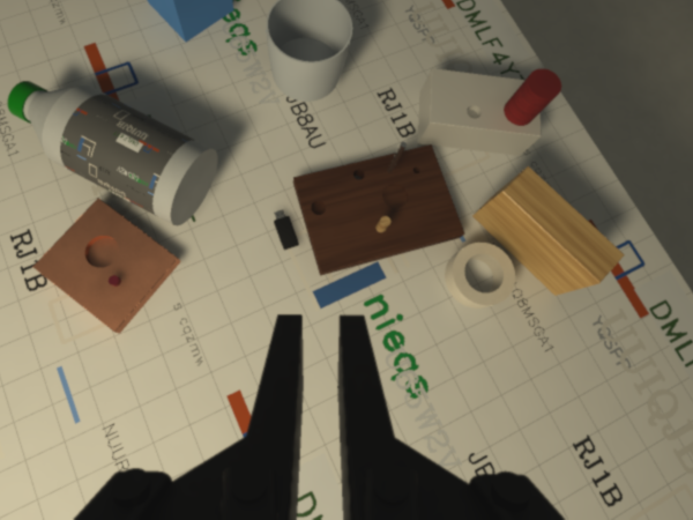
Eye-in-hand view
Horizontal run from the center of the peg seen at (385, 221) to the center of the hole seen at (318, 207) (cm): 5.4 cm
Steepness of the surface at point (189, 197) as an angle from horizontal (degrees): 90 deg
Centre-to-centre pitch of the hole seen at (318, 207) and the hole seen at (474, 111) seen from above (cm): 15.1 cm
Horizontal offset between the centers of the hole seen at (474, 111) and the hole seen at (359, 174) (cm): 10.6 cm
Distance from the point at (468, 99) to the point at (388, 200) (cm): 10.8 cm
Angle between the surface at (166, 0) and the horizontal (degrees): 89 deg
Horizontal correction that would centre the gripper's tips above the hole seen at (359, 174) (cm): 16.5 cm
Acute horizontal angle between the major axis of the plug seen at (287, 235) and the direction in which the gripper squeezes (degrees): 69 deg
